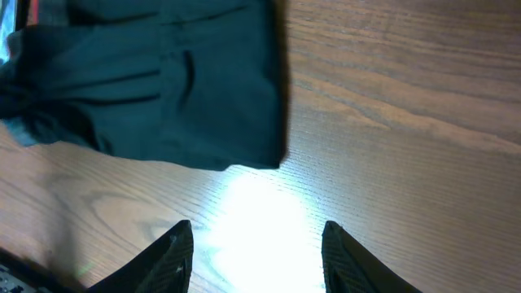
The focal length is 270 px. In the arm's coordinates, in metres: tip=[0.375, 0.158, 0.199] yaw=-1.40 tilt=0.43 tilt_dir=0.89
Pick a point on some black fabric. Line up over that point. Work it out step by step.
Black fabric: pixel (145, 82)
Going straight down, the gripper lands at: (313, 157)
Error right in the picture ≈ -0.208 m
Error up in the picture ≈ 0.088 m
Picture right, in the arm's axes = (cos(yaw), sin(yaw)) = (cos(-1.40), sin(-1.40)) = (0.170, -0.985)
Picture up, in the arm's axes = (-sin(yaw), cos(yaw)) = (0.985, 0.170)
Move = error right × picture right + error up × picture up = -0.208 × (0.170, -0.985) + 0.088 × (0.985, 0.170) = (0.051, 0.220) m
Target = tip + move = (0.375, 0.158) + (0.051, 0.220) = (0.426, 0.378) m
Distance to move = √(0.051² + 0.220²) = 0.226 m
Lined up already (within 0.02 m)? 0.226 ≥ 0.02, so no
